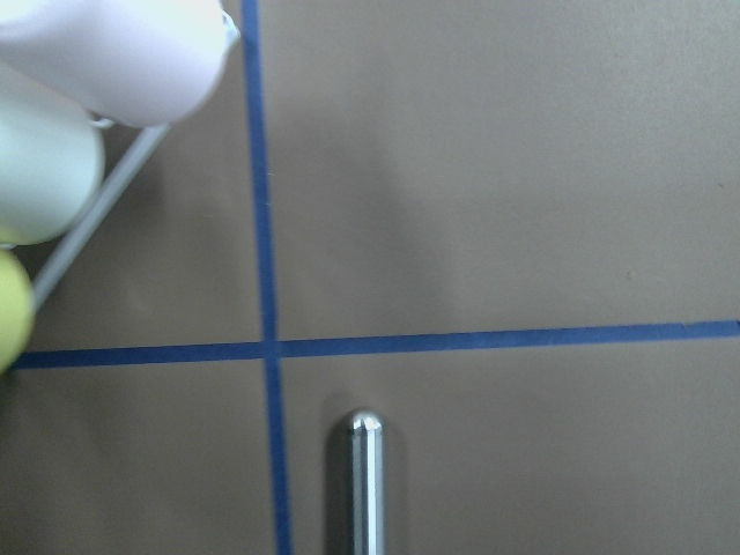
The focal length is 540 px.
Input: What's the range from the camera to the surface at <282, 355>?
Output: Depth: 35.3 centimetres.
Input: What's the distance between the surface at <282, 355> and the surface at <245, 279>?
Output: About 5.6 centimetres, straight-line.
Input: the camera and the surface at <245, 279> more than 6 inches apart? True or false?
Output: True
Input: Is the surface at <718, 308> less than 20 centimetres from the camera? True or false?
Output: False
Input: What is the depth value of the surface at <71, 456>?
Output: Somewhere near 34.9 centimetres.
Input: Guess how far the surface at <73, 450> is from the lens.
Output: It's about 34.9 centimetres away.
